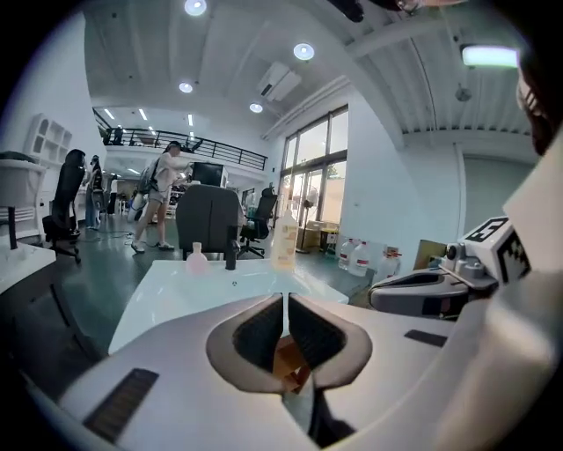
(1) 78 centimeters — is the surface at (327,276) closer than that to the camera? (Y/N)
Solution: N
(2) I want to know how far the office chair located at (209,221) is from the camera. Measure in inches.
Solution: 30.2 inches
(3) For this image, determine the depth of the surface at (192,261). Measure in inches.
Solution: 16.2 inches
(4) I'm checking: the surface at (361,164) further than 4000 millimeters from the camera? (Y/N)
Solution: N
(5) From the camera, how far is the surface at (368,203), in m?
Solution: 2.492 meters
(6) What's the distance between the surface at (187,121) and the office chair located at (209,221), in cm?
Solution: 705.1 centimeters
